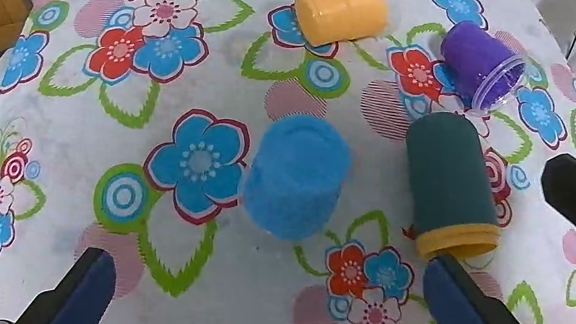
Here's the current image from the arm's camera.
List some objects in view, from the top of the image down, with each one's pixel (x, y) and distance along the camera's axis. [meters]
purple plastic cup: [486, 71]; 0.292 m
blue plastic cup: [298, 171]; 0.211 m

